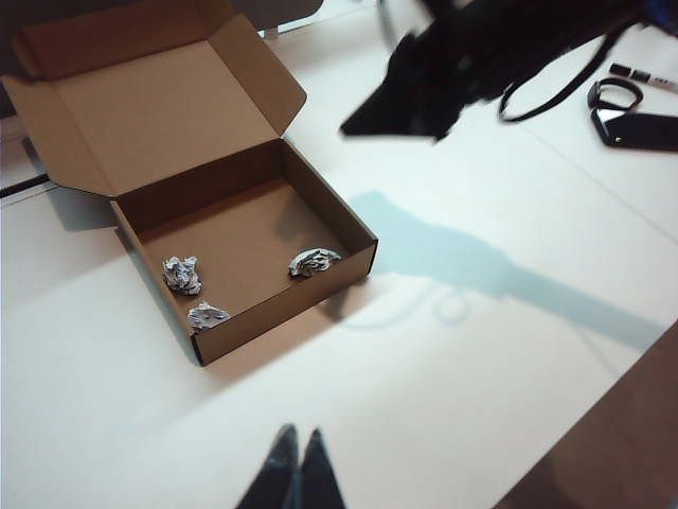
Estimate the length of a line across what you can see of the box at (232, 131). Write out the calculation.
True span ≈ 24.4 cm
Edge pixels: (110, 199), (303, 93)
Apparent span = √((303 - 110)² + (199 - 93)²) = 220 px
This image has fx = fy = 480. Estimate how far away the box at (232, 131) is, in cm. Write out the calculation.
Distance = focal length × true span / apparent span = 480 × 24.4 / 220 = 53.2 cm
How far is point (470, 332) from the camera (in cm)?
51.2
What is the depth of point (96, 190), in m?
0.48
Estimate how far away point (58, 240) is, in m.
0.53
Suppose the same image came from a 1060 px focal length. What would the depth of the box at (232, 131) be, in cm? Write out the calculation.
Distance = focal length × true span / apparent span = 1060 × 24.4 / 220 = 117.6 cm
